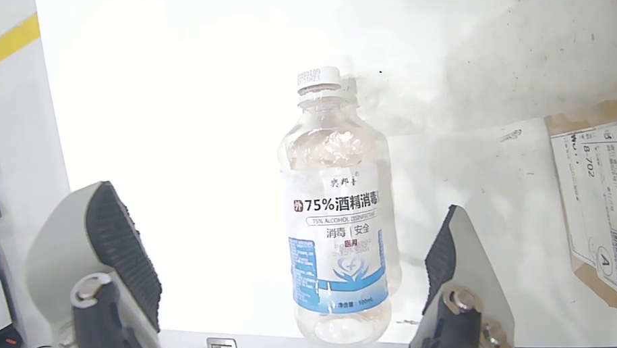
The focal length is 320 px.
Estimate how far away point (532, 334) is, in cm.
21.5
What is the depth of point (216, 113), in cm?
28.0
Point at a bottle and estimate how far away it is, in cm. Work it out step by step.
Pixel: (337, 203)
Endpoints: (324, 67), (351, 344)
Size in the image = √((351 - 324)² + (344 - 67)²) = 278 px
Physical size ≈ 17.4 cm
Distance from the camera = focal length · physical size / size in the image = 320 · 17.4 / 278 = 20.0 cm
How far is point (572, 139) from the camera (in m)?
0.173
